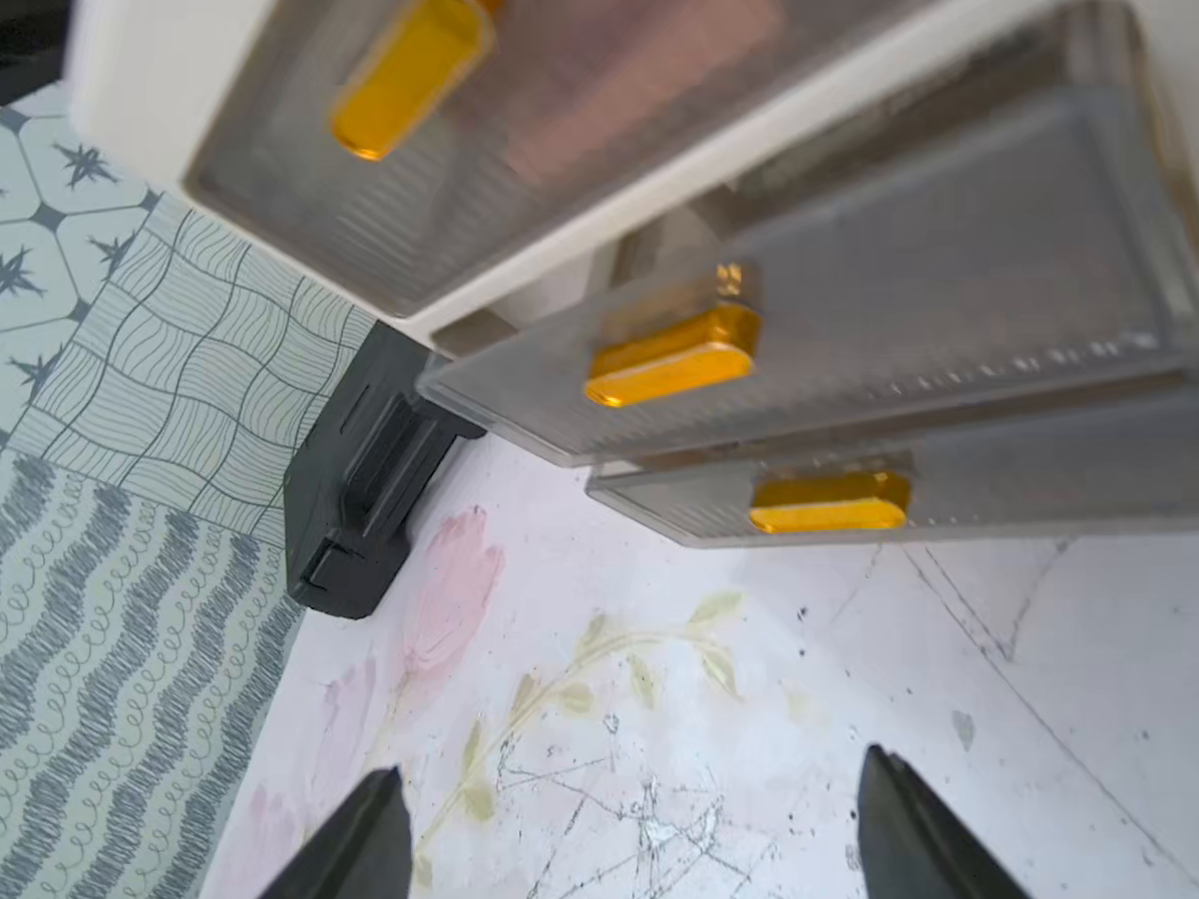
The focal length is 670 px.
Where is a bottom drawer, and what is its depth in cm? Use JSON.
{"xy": [1121, 465], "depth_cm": 15.5}
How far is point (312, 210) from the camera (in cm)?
17.0
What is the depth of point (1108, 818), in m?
0.171
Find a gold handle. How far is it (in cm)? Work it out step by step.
Pixel: (820, 502)
Edges: (752, 505), (910, 499)
Apparent span = √((910 − 752)² + (505 − 499)²) = 158 px
Actual span ≈ 4.5 cm
Depth = focal length × actual span / apparent span = 670 × 4.5 / 158 = 19.1 cm
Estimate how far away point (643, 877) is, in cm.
25.8
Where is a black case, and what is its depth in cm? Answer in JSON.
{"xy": [366, 461], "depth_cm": 50.7}
